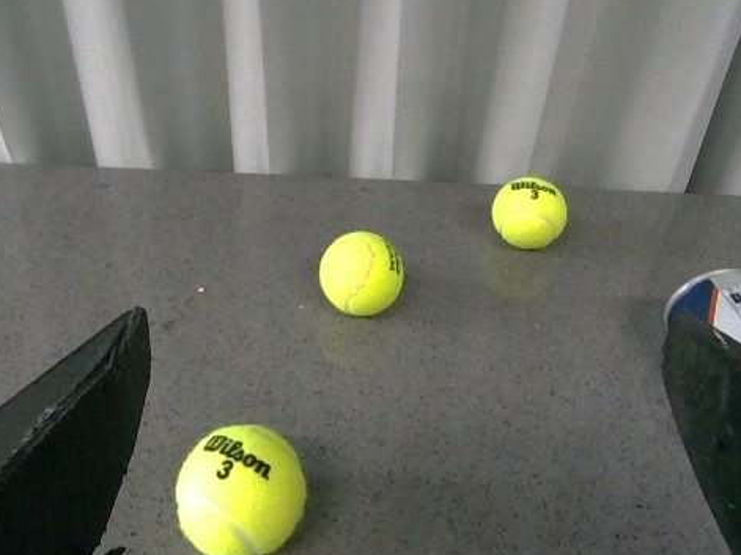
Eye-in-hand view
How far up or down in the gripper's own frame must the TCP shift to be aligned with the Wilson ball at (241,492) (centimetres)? down by 20.7
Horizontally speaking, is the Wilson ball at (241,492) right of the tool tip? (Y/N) N
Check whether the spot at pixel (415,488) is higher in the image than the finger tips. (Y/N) N
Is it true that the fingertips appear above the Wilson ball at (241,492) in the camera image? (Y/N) Y
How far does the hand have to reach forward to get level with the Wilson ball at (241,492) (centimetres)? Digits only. 11.7
